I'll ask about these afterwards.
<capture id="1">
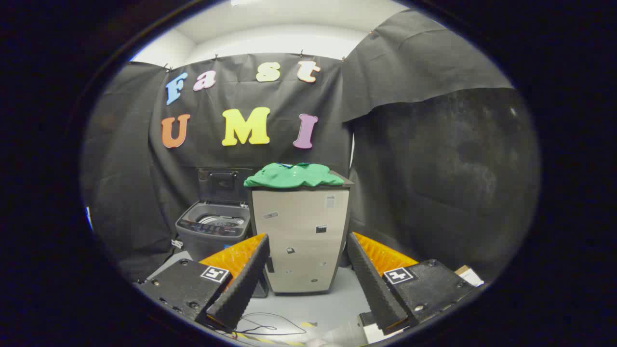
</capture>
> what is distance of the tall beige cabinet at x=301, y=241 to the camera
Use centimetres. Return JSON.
{"answer_cm": 62.3}
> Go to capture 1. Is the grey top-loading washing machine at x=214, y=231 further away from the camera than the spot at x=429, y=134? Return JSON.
{"answer": true}
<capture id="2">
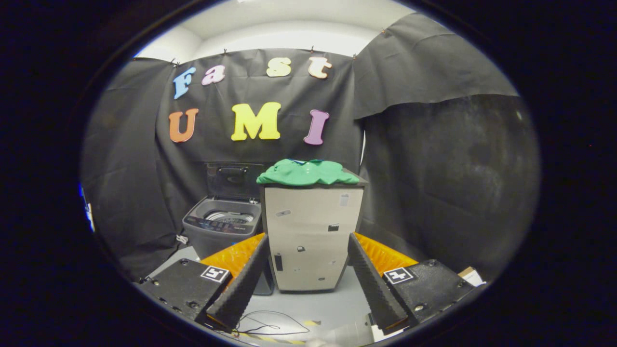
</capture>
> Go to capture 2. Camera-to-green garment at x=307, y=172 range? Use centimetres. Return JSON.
{"answer_cm": 59.1}
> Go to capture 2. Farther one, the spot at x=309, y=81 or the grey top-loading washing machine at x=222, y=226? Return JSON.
{"answer": "spot at x=309, y=81"}
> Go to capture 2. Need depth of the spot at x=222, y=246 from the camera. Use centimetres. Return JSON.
{"answer_cm": 53.1}
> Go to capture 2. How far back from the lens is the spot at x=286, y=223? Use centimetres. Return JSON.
{"answer_cm": 57.7}
